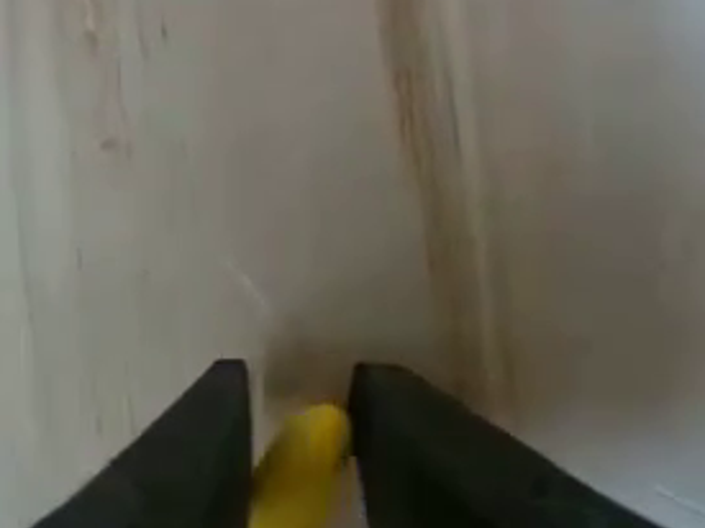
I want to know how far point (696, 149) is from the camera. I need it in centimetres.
9.2 centimetres
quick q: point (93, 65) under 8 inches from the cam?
Yep
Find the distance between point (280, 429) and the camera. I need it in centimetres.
10.7 centimetres
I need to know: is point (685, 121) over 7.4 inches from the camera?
Nope
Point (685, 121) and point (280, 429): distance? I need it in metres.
0.059 metres
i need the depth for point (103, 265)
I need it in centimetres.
10.7 centimetres
